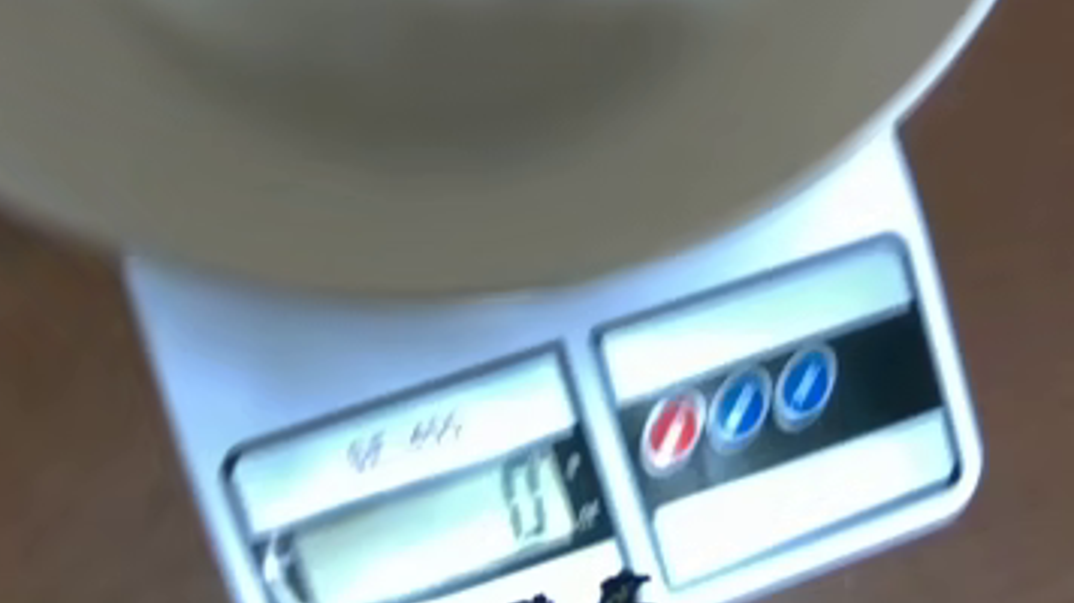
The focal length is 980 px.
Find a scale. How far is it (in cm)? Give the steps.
Location: (517, 348)
Opposite edges: (204, 513), (940, 289)
Apparent size = √((940 - 204)² + (513 - 289)²) = 769 px
Physical size ≈ 15.0 cm
Depth = focal length · physical size / apparent size = 980 · 15.0 / 769 = 19.1 cm
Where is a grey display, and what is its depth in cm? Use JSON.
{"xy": [417, 565], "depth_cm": 18.7}
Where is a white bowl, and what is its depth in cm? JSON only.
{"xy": [369, 46], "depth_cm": 17.4}
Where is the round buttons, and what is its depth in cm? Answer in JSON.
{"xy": [737, 405], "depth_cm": 19.5}
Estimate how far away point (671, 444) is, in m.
0.193
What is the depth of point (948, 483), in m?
0.203
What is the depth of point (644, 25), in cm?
17.1
